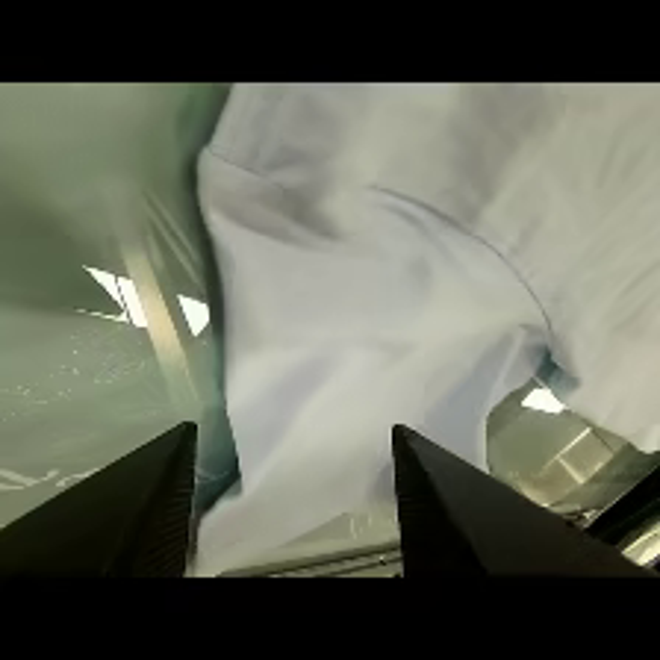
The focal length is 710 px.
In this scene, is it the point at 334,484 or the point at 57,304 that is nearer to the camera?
the point at 57,304

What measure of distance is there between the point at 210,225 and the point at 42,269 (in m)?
0.04

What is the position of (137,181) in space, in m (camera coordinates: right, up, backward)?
(-0.037, 0.034, -0.152)

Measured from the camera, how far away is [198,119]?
0.15 metres

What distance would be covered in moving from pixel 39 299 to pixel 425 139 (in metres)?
0.11

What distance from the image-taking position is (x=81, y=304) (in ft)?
0.55

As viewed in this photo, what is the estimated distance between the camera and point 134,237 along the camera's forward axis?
0.16 metres

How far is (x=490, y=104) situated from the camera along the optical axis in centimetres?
19.4

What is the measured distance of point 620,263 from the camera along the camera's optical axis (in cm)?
32.9

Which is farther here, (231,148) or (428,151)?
(428,151)

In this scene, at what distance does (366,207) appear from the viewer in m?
0.20

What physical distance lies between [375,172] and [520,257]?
0.10 metres

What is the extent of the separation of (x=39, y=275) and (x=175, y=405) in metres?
0.07

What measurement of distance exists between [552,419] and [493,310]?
0.652 feet

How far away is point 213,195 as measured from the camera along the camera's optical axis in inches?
6.50

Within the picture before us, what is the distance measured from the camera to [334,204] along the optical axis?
0.615 feet

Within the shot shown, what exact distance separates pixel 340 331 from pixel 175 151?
0.323 feet

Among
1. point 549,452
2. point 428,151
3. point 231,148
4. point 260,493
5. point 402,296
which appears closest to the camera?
point 231,148

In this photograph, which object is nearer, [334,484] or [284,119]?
[284,119]

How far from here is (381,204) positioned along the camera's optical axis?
0.20 meters

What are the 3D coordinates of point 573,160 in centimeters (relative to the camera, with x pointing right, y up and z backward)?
(9.0, 6.1, -24.0)

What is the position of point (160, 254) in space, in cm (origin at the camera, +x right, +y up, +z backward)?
(-3.5, 2.1, -17.0)

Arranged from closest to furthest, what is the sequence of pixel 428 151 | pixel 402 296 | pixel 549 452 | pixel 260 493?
pixel 428 151 < pixel 402 296 < pixel 260 493 < pixel 549 452
